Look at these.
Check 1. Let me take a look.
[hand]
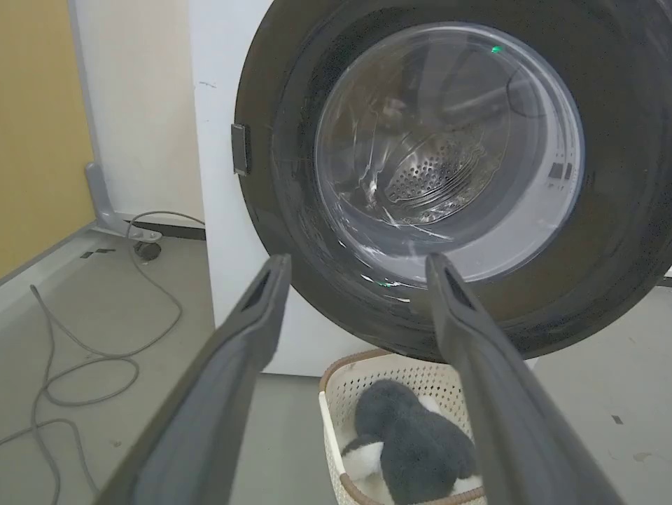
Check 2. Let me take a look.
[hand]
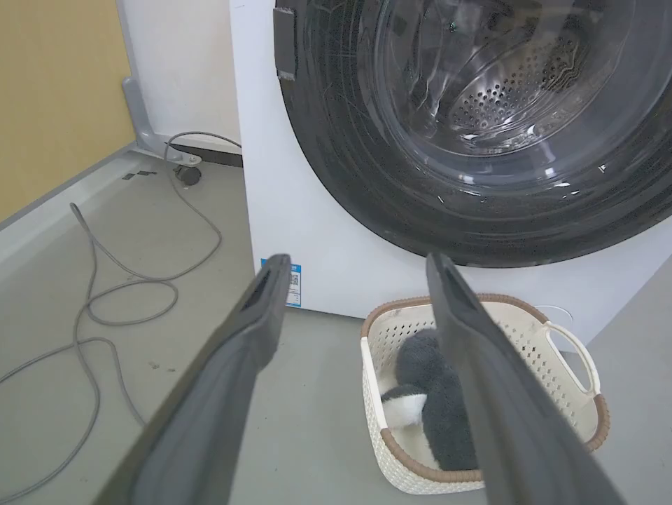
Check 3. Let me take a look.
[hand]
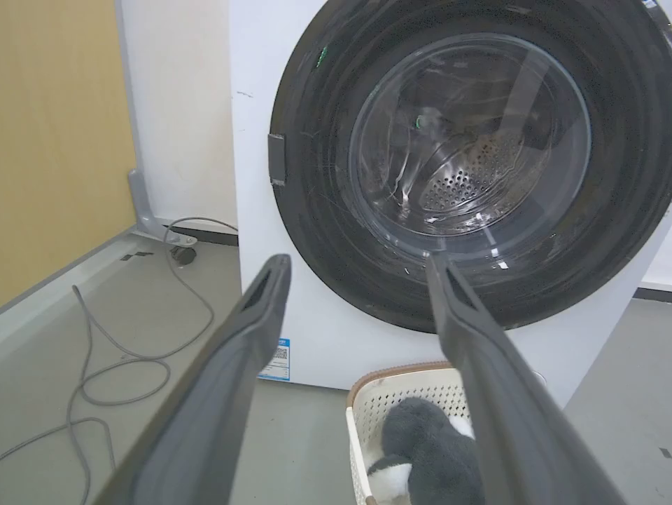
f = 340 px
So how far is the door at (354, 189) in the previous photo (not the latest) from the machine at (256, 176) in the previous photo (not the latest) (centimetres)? roughly 14.4 centimeters
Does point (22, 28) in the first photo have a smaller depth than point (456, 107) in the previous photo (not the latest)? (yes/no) no
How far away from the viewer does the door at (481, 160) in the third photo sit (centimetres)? roughly 45.9 centimeters
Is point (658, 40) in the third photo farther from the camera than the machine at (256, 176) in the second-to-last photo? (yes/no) no
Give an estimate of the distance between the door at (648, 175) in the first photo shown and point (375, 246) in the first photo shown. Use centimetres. roughly 34.5 centimeters
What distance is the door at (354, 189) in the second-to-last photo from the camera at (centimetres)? roughly 42.2 centimeters
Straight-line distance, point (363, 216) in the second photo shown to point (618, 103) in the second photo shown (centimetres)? roughly 32.6 centimeters
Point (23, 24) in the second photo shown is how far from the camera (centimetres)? roughly 64.9 centimeters
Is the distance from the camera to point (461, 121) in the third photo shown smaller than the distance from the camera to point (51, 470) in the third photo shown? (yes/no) yes
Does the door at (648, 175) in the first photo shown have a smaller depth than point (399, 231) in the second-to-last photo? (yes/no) yes
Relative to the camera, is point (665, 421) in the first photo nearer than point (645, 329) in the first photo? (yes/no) yes
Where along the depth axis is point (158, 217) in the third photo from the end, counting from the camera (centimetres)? roughly 113.1 centimeters
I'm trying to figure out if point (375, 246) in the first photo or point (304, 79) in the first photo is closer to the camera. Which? point (304, 79) in the first photo
